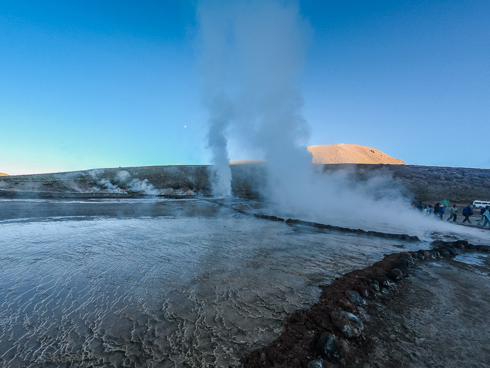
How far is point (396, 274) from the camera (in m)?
4.074
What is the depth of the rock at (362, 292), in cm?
339.8
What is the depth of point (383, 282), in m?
3.762
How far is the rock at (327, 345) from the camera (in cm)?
210.2
